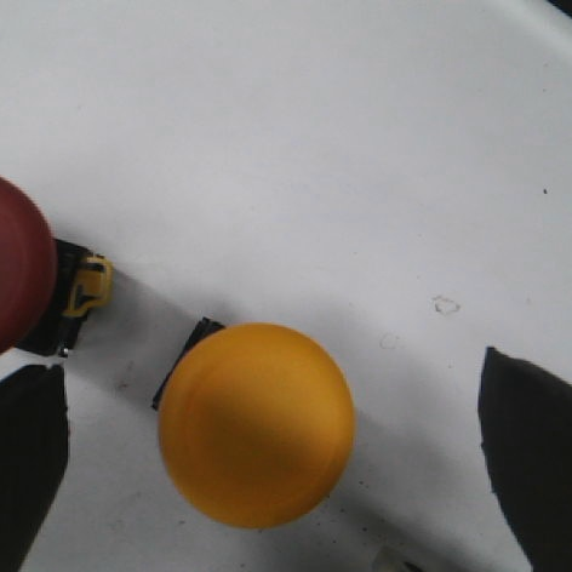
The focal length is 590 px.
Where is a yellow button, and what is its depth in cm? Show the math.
Position in the image: (256, 415)
Endpoints: (184, 496), (327, 354)
Span in pixels = √((327 - 184)² + (496 - 354)²) = 202 px
Actual span ≈ 3.8 cm
Distance = focal length · actual span / span in pixels = 590 · 3.8 / 202 = 11.1 cm
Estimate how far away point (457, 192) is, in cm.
20.7
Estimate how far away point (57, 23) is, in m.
0.193
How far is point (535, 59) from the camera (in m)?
0.218
